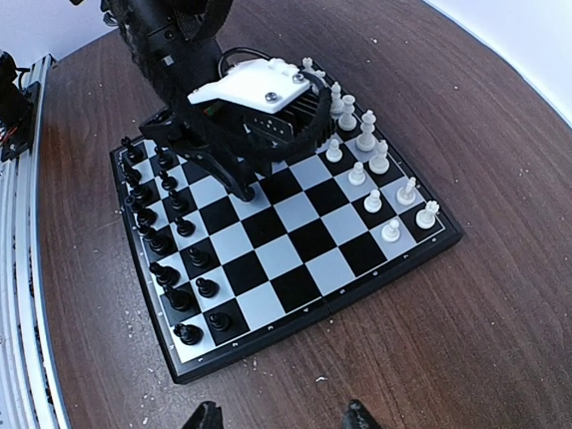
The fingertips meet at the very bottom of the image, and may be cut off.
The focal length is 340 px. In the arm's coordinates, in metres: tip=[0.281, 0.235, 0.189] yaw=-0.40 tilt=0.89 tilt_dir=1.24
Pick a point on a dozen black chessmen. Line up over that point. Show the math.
Dozen black chessmen: pixel (195, 257)
Going straight down, the gripper lands at: (301, 402)
Error right in the picture ≈ -0.084 m
Error up in the picture ≈ 0.119 m
Picture right, in the arm's axes = (cos(yaw), sin(yaw)) = (cos(-0.40), sin(-0.40)) = (0.921, -0.389)
Picture up, in the arm's axes = (-sin(yaw), cos(yaw)) = (0.389, 0.921)
Move = error right × picture right + error up × picture up = -0.084 × (0.921, -0.389) + 0.119 × (0.389, 0.921) = (-0.031, 0.142) m
Target = tip + move = (0.281, 0.235) + (-0.031, 0.142) = (0.250, 0.377) m
Distance to move = √((-0.031)² + 0.142²) = 0.145 m
Lined up before moving (within 0.02 m)? 0.145 ≥ 0.02, so no
